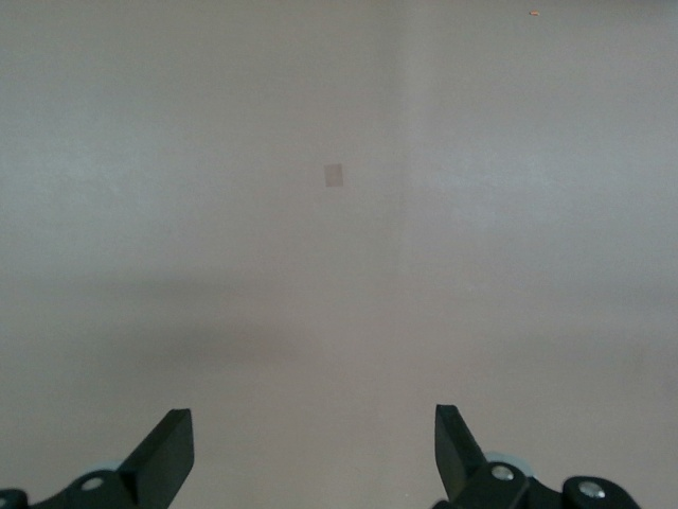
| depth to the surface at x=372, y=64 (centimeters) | 53.7 |
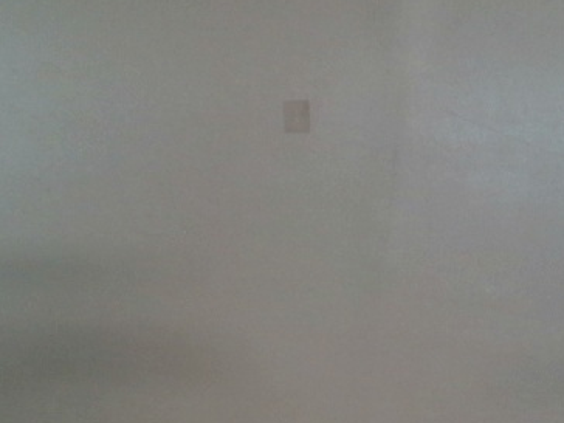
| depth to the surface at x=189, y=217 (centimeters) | 55.9 |
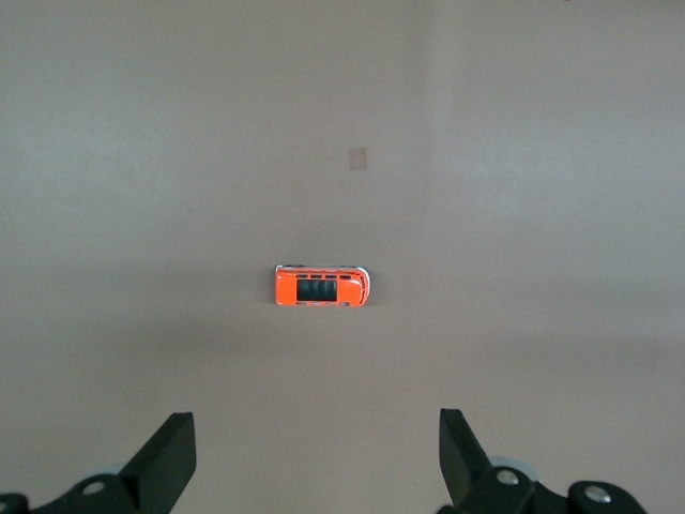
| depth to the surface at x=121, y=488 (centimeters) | 10.4 |
